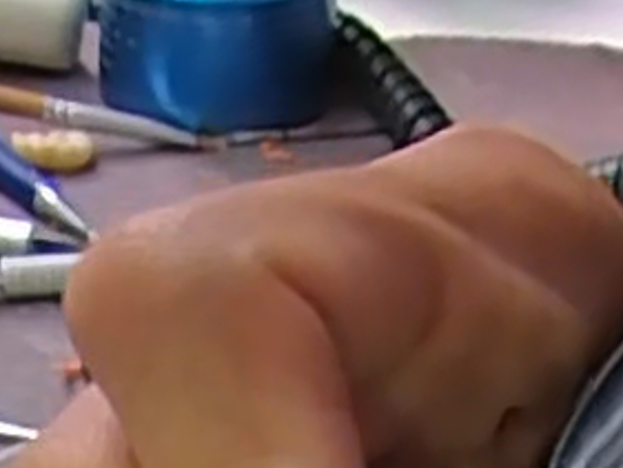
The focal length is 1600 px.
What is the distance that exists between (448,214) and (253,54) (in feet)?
0.798

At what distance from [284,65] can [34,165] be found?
6.6 centimetres

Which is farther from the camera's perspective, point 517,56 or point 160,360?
point 517,56

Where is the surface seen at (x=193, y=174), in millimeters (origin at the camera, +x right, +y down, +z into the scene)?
(-28, -14, 382)

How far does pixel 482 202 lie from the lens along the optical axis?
14.5cm

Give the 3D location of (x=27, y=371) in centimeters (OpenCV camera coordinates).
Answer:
(-5.3, 2.6, 29.6)

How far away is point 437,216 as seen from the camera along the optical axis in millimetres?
139

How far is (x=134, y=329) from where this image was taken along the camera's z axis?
12.4cm

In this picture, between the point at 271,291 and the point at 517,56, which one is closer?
the point at 271,291

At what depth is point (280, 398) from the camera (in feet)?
0.401

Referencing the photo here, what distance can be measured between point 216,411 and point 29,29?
29.4cm

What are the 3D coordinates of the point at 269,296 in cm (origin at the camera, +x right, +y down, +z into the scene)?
(-0.3, 0.5, 12.4)

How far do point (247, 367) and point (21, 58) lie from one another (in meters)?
0.299

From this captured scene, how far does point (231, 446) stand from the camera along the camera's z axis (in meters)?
0.122

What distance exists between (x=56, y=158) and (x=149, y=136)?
0.081 feet

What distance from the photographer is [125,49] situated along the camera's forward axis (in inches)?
15.19

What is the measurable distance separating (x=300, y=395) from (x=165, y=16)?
26.1 cm

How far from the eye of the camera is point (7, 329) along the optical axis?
30.9 centimetres

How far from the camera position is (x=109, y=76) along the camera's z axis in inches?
15.61

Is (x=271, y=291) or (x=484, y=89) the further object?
(x=484, y=89)

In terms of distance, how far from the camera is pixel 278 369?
12.3 cm
